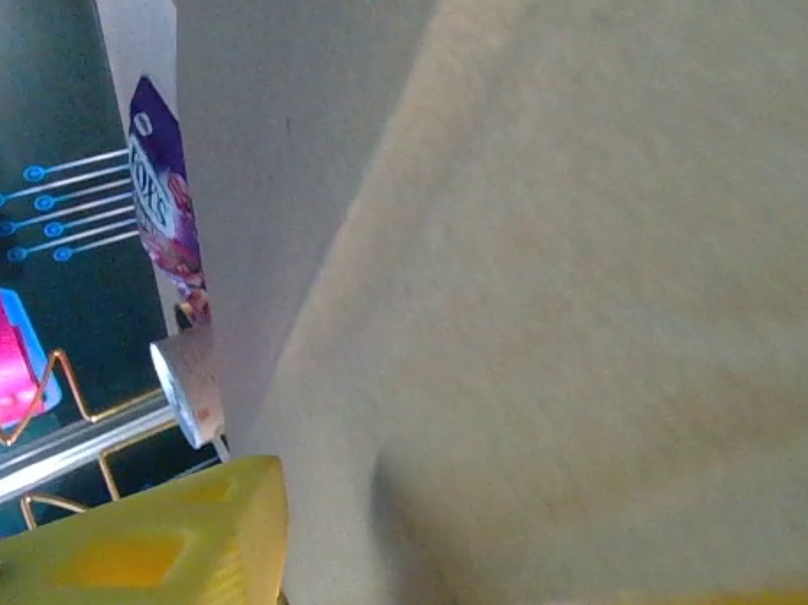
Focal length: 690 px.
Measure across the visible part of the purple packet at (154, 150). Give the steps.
Real size ≈ 16.4 cm
Edge pixels: (142, 76), (177, 287)
Size in pixels = √((177 - 142)² + (287 - 76)²) = 214 px
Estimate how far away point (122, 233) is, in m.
0.73
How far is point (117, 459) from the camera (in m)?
0.90
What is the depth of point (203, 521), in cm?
7.2
